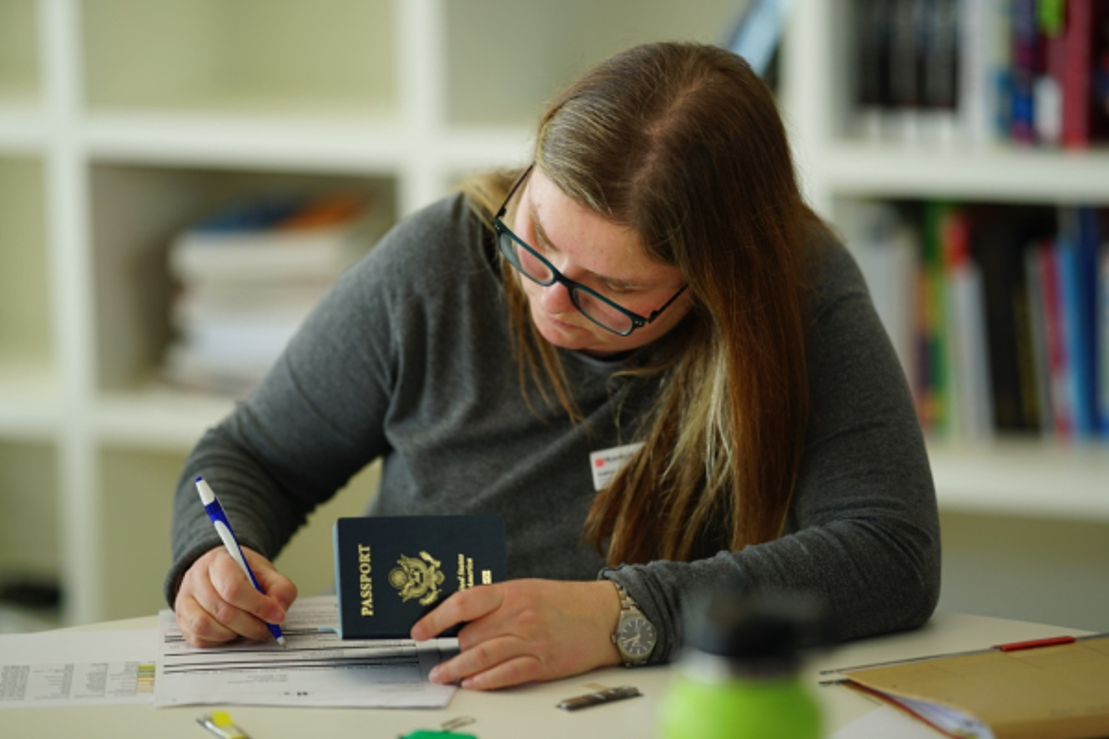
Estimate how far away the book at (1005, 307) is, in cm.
271.7
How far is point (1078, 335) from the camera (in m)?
2.681
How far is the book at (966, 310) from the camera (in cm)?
273.7
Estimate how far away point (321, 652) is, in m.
1.956
